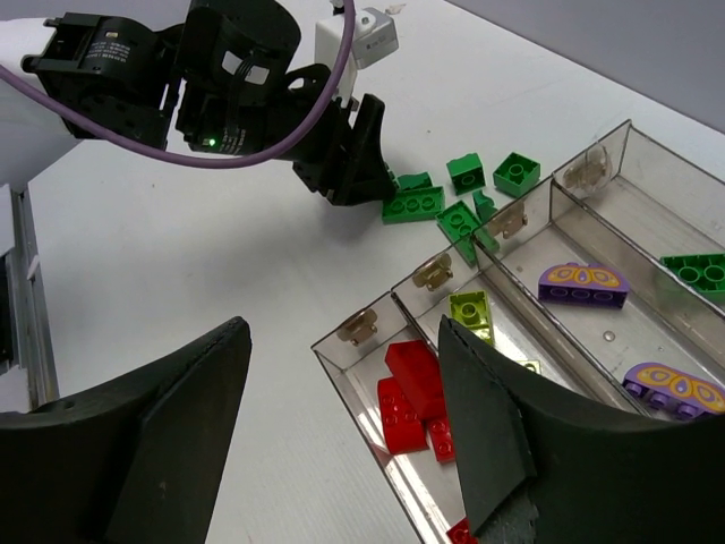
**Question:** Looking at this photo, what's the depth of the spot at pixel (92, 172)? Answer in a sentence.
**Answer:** The spot at pixel (92, 172) has a depth from the camera of 72.9 centimeters.

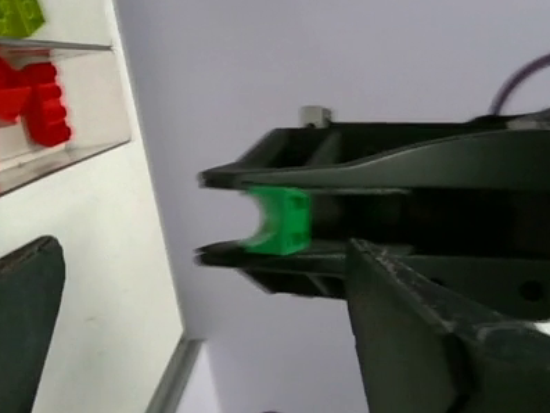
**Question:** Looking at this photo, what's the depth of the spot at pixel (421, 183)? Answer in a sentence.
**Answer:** The spot at pixel (421, 183) has a depth from the camera of 17.7 centimeters.

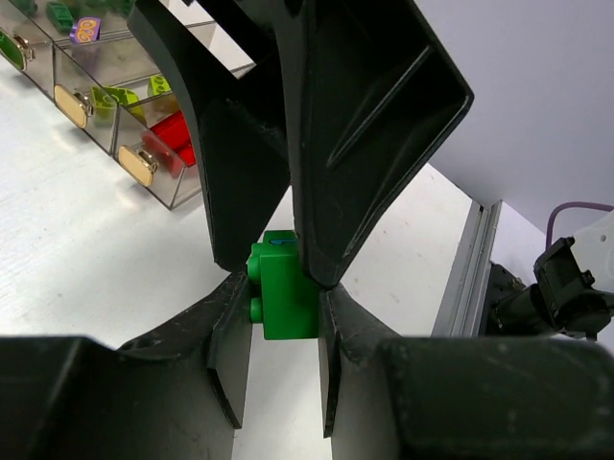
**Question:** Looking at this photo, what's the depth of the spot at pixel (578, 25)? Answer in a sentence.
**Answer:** The spot at pixel (578, 25) has a depth from the camera of 51.0 centimeters.

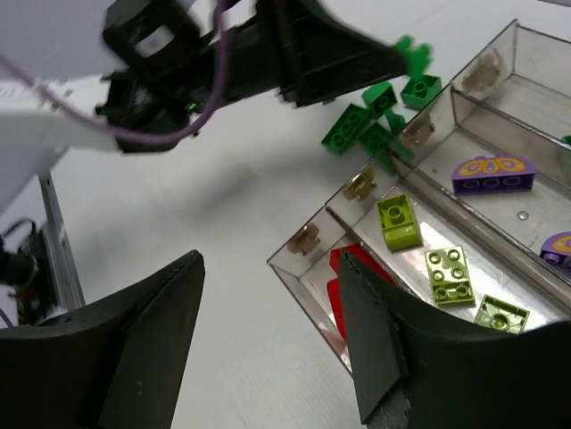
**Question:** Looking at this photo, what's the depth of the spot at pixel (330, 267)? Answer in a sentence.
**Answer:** The spot at pixel (330, 267) has a depth from the camera of 37.8 centimeters.

